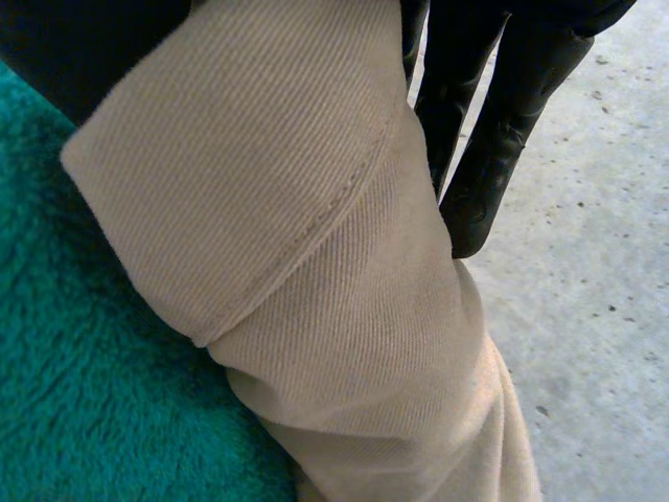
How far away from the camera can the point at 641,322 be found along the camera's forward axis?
1.510 ft

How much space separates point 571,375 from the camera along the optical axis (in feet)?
1.514

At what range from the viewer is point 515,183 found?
544 millimetres

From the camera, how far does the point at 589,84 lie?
1.844ft

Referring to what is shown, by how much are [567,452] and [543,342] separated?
0.384 feet

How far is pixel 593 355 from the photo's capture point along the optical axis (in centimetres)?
46.2

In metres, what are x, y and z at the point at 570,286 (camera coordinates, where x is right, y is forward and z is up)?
(0.287, 0.491, -0.046)

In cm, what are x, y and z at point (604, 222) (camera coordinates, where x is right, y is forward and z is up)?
(33.7, 50.3, 3.1)

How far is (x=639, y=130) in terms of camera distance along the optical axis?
52.6 cm

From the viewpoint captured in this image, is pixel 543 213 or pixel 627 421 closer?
pixel 627 421

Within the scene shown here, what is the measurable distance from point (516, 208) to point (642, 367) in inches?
8.87

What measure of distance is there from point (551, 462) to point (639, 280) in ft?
0.756

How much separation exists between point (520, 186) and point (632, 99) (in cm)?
19.0

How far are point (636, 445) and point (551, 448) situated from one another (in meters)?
0.082

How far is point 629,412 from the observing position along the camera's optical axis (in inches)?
17.25

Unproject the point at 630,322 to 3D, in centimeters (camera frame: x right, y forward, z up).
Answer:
(34.1, 46.3, -8.5)

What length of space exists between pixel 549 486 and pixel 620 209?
33.3 cm

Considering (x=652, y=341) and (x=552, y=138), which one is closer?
(x=652, y=341)

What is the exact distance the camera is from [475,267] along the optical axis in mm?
525

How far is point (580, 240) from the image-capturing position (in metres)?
0.503

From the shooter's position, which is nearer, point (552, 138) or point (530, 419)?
point (530, 419)
